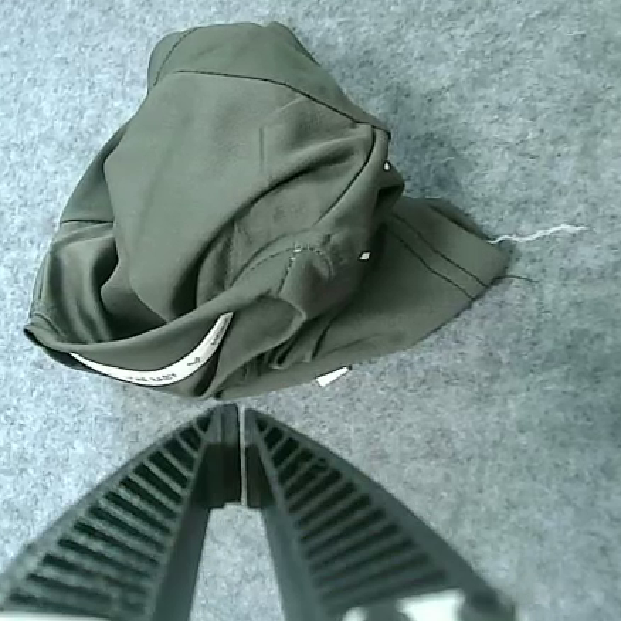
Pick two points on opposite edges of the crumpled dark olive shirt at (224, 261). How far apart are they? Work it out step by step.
True size ≈ 13.2 cm
Edges: (108, 375), (373, 116)
Size in pixels = √((373 − 108)² + (375 − 116)²) = 371 px
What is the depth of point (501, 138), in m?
0.24
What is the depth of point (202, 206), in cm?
20.4
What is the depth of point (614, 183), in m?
0.22
